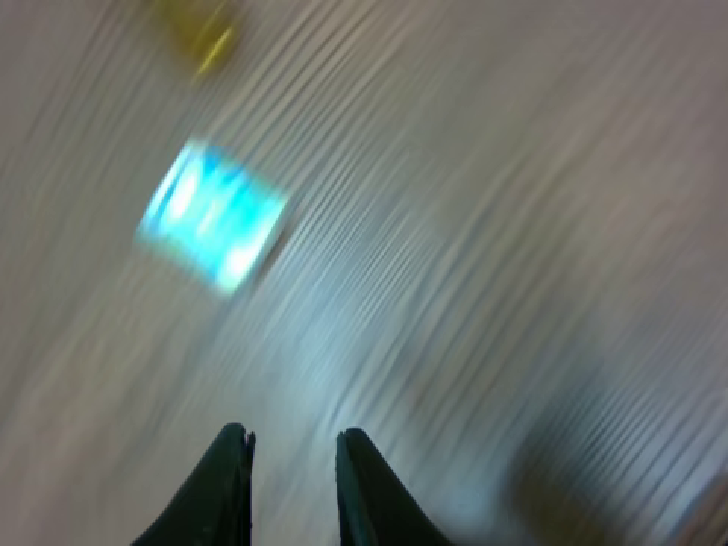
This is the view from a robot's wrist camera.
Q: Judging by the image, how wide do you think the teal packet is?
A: Approximately 8.5 cm.
